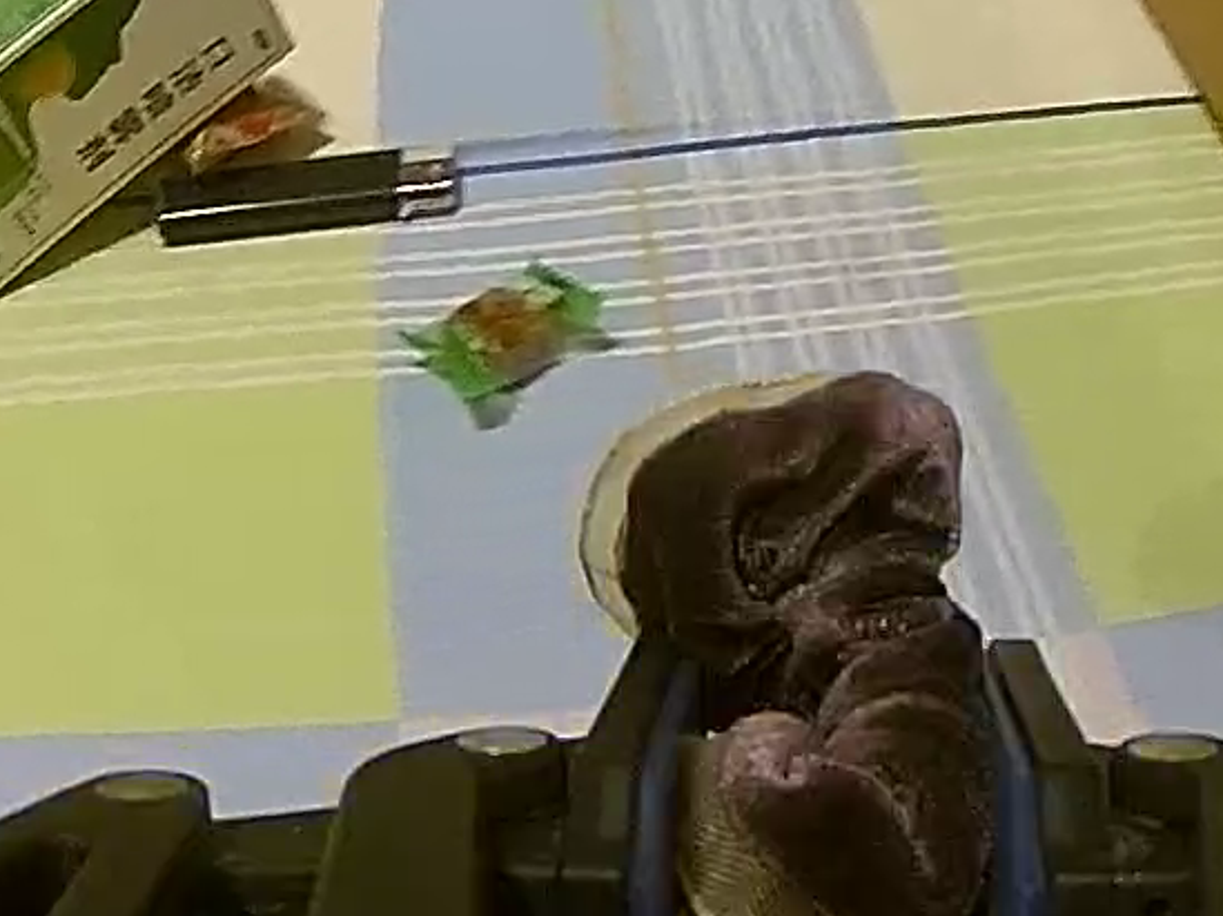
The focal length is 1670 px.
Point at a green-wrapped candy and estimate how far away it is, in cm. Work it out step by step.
Position in the image: (504, 335)
Opposite edges: (444, 382), (583, 281)
Apparent size = √((583 − 444)² + (382 − 281)²) = 172 px
True size ≈ 4.1 cm
Distance = focal length × true size ÷ apparent size = 1670 × 4.1 ÷ 172 = 39.8 cm
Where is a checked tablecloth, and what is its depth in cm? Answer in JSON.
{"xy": [45, 504], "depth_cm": 34.6}
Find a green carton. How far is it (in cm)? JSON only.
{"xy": [70, 112], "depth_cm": 38.6}
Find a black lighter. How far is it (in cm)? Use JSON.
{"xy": [312, 197], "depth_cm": 42.4}
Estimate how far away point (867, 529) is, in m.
0.15
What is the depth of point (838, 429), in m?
0.15
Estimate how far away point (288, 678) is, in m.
0.32
